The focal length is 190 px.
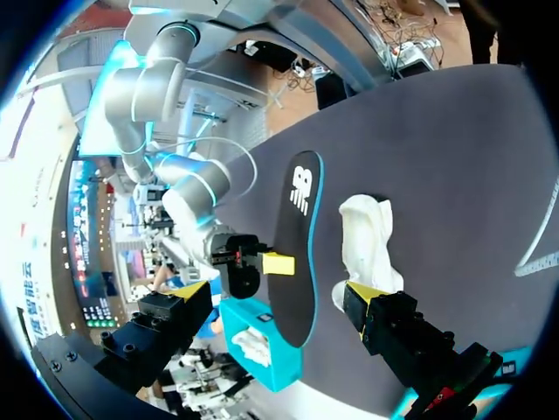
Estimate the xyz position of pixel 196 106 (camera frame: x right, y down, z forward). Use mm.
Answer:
(-1327, -1746, 2413)

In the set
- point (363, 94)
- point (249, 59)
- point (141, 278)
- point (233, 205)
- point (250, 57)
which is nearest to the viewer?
point (363, 94)

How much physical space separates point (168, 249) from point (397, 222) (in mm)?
5184

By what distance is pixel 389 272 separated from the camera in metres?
0.284

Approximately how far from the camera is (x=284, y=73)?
1.671 m

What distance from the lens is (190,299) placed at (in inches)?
3.05

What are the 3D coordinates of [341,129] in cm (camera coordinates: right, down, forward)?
(16.7, -22.3, 42.8)

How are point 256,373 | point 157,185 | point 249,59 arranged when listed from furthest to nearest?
point 157,185, point 249,59, point 256,373

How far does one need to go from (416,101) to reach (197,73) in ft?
5.733

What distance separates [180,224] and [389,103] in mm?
564

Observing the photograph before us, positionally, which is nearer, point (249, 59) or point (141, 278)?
point (249, 59)

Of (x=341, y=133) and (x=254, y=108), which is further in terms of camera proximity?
(x=254, y=108)

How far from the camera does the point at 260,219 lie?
0.702m

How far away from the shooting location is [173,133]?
3.452 metres

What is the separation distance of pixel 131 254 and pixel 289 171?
724.4cm

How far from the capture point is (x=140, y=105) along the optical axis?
0.762ft

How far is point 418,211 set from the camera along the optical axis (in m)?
0.294

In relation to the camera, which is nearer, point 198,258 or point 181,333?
point 181,333

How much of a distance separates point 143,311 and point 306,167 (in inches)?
8.24

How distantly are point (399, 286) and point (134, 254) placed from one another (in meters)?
7.314

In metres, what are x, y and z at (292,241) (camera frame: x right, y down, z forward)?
(0.017, 0.033, 0.223)

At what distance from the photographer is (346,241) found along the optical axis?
1.103 feet

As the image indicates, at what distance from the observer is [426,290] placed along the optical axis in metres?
0.266
